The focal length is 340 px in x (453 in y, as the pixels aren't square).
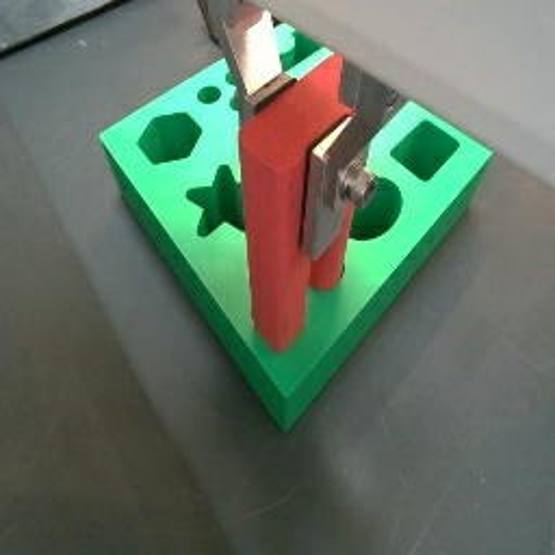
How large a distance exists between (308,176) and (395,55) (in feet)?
0.168

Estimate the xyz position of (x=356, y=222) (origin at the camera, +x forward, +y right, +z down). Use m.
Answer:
(0.278, 0.070, -0.035)

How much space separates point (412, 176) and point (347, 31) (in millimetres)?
200

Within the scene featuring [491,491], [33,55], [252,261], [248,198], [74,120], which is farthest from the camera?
[33,55]

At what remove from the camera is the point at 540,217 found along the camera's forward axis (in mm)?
300

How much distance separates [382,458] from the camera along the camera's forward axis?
21.3 cm

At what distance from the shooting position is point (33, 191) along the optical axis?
291mm

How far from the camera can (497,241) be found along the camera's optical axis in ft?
0.947

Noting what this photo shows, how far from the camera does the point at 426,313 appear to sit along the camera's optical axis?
259 millimetres

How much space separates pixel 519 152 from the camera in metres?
0.062

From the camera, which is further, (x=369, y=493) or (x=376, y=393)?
(x=376, y=393)

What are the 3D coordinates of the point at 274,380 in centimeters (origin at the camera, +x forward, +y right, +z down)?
(18.5, 0.2, 4.1)

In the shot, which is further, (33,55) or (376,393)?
(33,55)

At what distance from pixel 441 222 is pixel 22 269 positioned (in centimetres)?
29.5

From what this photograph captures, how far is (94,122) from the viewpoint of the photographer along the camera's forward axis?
369mm

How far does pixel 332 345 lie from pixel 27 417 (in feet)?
0.521

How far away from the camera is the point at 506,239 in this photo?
11.39 inches

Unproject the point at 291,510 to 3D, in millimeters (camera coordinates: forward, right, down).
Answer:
(201, 12, 103)

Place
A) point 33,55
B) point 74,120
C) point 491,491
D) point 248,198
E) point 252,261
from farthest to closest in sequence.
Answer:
point 33,55, point 74,120, point 491,491, point 252,261, point 248,198

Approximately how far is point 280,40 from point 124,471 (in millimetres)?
320

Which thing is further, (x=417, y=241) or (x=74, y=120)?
(x=74, y=120)

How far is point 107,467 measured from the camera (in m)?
0.173

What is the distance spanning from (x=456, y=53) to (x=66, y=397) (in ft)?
0.676
